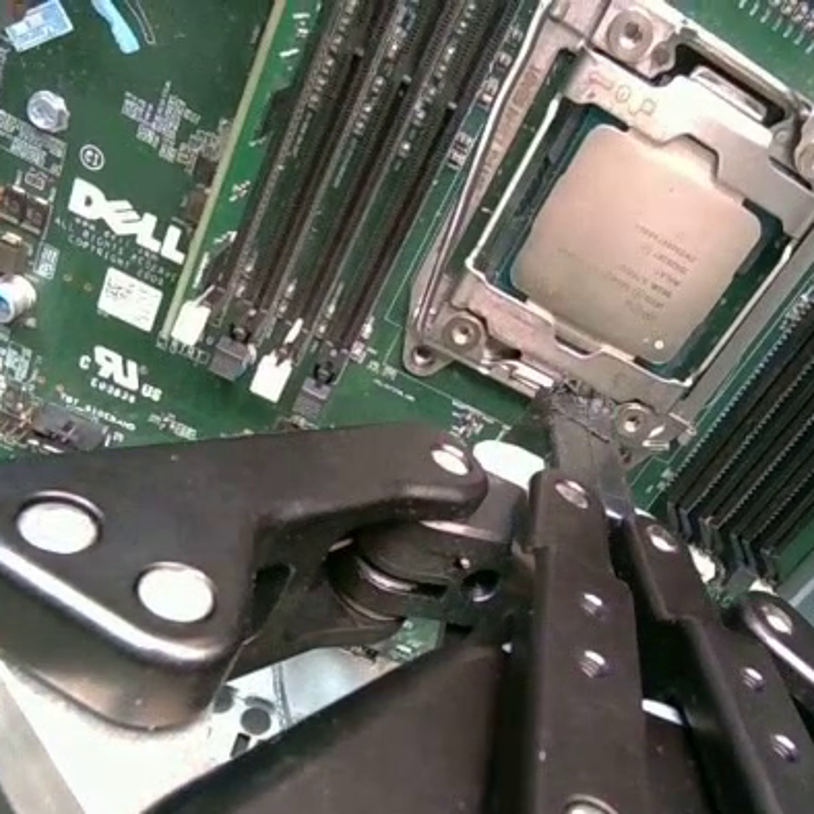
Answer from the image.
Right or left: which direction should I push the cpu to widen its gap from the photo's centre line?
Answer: right
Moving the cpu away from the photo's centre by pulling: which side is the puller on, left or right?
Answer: right
